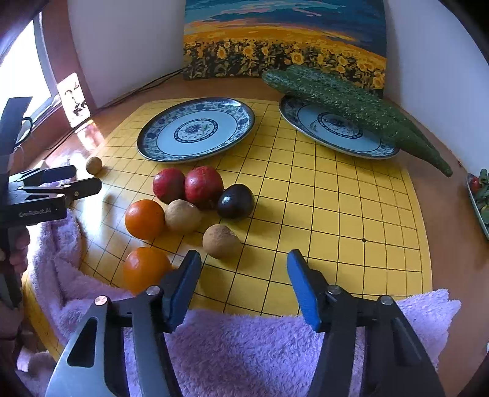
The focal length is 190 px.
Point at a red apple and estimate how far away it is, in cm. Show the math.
Position in the image: (204, 186)
Edge pixels: (193, 204), (213, 168)
Size in pixels = √((213 - 193)² + (204 - 168)²) = 41 px
Real size ≈ 3.1 cm
Depth = focal length · real size / size in pixels = 190 · 3.1 / 41 = 14.4 cm
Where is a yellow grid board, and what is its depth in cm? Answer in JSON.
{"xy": [350, 213], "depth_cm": 14.5}
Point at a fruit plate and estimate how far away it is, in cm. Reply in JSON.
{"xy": [199, 129], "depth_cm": 21.7}
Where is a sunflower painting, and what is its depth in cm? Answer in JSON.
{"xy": [229, 46], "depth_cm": 31.5}
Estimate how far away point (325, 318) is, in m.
0.058
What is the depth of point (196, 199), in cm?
13.3
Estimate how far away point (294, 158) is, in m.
0.185
